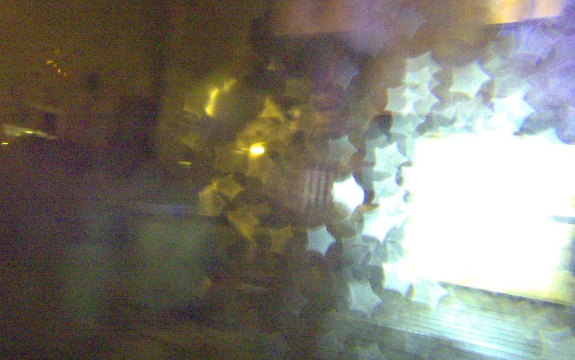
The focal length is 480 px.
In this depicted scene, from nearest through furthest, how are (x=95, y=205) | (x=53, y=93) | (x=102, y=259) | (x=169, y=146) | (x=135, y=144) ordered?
(x=95, y=205)
(x=102, y=259)
(x=53, y=93)
(x=135, y=144)
(x=169, y=146)

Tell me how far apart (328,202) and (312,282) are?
631mm

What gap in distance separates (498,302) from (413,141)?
3300 mm

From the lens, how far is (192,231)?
499 cm

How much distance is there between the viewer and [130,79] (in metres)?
14.2

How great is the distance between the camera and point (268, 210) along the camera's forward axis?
54.5ft

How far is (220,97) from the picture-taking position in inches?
707

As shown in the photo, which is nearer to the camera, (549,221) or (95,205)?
(95,205)

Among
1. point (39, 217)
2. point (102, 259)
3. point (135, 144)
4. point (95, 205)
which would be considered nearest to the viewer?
point (39, 217)

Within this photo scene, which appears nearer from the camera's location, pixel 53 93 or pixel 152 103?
pixel 53 93

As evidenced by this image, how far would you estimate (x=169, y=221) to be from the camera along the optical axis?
4614mm

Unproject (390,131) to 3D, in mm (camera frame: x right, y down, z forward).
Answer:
(2090, -951, 10243)

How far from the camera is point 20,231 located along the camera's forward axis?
9.49 feet

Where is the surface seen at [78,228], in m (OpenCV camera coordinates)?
(-1.38, 0.30, 3.01)

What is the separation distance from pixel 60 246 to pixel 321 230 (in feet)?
6.37

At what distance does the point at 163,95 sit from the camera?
49.1ft

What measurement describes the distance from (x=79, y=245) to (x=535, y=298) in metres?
8.61

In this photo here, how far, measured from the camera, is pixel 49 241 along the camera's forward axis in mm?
2926

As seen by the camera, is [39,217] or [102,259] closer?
[39,217]

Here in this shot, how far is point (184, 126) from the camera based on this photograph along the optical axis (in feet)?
54.4

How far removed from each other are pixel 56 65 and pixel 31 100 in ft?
3.56

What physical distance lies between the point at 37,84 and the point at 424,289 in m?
10.1

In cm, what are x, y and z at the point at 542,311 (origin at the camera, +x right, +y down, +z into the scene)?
(409, 207, 825)
